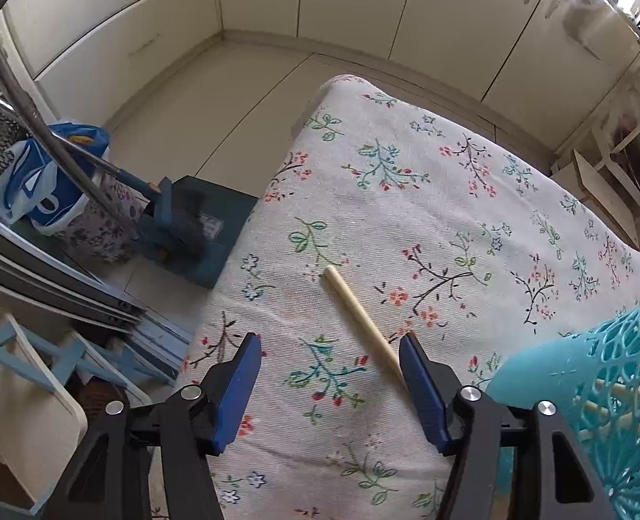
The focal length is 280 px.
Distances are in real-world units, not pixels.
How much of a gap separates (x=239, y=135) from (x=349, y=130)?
659 mm

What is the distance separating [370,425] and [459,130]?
22.2cm

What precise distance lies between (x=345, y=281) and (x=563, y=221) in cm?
21.2

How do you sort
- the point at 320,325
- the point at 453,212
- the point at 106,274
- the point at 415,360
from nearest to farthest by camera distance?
the point at 415,360 < the point at 320,325 < the point at 453,212 < the point at 106,274

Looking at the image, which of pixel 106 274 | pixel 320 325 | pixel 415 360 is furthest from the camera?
pixel 106 274

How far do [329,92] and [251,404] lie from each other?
8.77 inches

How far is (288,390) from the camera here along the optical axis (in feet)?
0.39

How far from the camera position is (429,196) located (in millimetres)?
164

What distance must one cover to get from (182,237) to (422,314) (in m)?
0.47

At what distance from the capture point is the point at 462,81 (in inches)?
29.28

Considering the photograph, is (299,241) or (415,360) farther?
(299,241)

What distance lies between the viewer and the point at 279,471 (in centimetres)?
10.4

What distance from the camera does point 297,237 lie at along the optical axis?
14.5 centimetres

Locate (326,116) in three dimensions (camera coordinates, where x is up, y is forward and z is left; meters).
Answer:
(0.102, 0.179, -0.004)

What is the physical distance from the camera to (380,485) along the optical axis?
10.5 cm

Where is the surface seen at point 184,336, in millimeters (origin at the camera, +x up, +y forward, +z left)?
(-157, 517, 283)

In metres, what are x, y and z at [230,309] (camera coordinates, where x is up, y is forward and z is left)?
(-0.024, 0.129, 0.043)

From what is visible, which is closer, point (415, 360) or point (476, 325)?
point (415, 360)

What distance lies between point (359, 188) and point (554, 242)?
16.9cm

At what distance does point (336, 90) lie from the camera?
19.5 centimetres

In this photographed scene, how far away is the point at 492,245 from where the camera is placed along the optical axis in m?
0.16

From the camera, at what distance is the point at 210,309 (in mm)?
130

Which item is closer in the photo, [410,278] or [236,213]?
[410,278]
